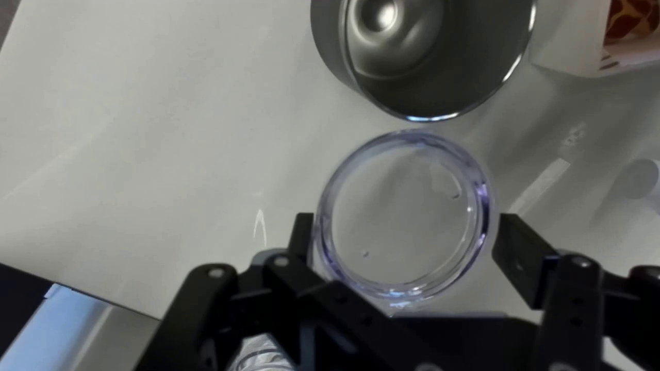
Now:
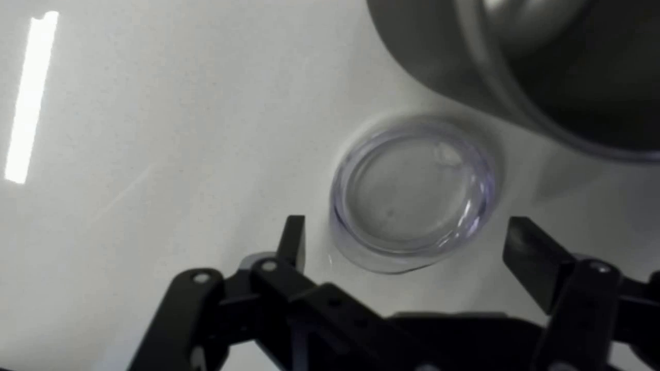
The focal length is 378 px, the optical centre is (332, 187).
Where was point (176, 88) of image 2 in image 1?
[178, 57]
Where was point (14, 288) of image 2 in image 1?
[18, 191]
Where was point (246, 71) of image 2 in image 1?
[229, 54]
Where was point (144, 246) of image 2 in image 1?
[133, 169]
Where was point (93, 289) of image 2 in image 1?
[85, 199]
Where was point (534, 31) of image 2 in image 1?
[406, 59]
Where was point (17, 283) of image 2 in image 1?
[22, 188]
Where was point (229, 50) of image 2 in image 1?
[220, 38]
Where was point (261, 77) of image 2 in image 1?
[239, 59]
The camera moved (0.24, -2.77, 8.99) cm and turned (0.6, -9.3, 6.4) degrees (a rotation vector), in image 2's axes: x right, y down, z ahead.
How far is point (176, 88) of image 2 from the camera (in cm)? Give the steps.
In image 1: (178, 57)
Lens distortion: small
Without the rotation = (178, 57) rotated by (-0.6, 9.3, -6.4) degrees = (234, 82)
Shift in x = 234 - 176 = 58 px
Pixels from centre = 234 - 332 = -98 px
Depth = (focal length · move right - pixels from centre · move ahead) / shift = (378 · 0.24 - (-98) · 8.99) / 58 = (90.72 - (-881.02)) / 58 = 971.74 / 58 = 16.8 cm
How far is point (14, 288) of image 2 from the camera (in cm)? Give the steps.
In image 1: (18, 191)
Lens distortion: small
Without the rotation = (18, 191) rotated by (-0.6, 9.3, -6.4) degrees = (112, 222)
Shift in x = 112 - 14 = 98 px
Pixels from centre = 112 - 332 = -220 px
Depth = (focal length · move right - pixels from centre · move ahead) / shift = (378 · 0.24 - (-220) · 8.99) / 98 = (90.72 - (-1977.8)) / 98 = 2068.52 / 98 = 21.1 cm
